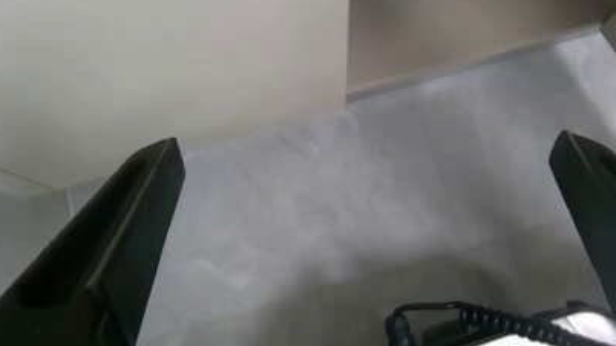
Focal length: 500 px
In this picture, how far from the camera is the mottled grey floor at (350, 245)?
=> about 722 millimeters
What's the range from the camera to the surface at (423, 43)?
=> about 643 millimeters
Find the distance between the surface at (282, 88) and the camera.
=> about 557 millimeters
